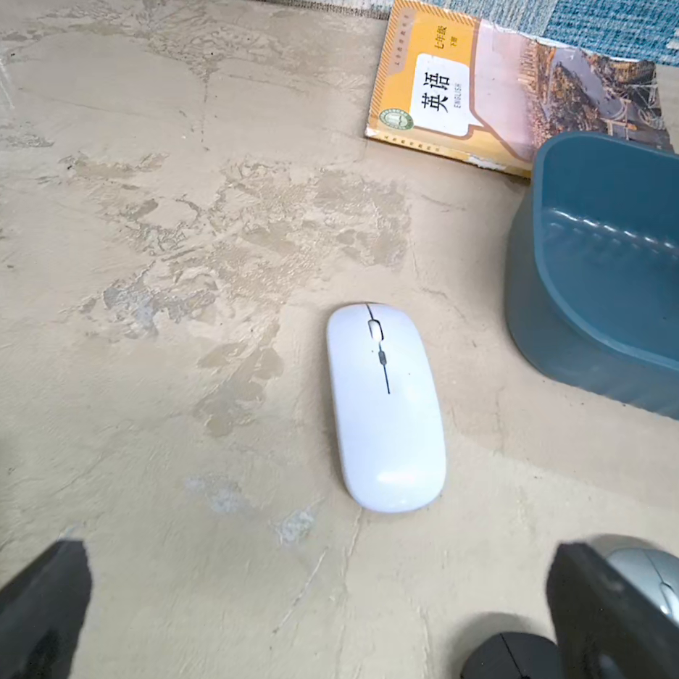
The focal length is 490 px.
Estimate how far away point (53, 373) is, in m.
0.26
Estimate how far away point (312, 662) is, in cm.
20.9
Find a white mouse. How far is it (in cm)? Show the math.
Pixel: (378, 366)
Edge pixels: (375, 304), (399, 512)
Size in pixels = √((399 - 375)² + (512 - 304)²) = 209 px
True size ≈ 10.6 cm
Distance = focal length · true size / size in pixels = 490 · 10.6 / 209 = 24.9 cm
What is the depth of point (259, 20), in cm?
46.4
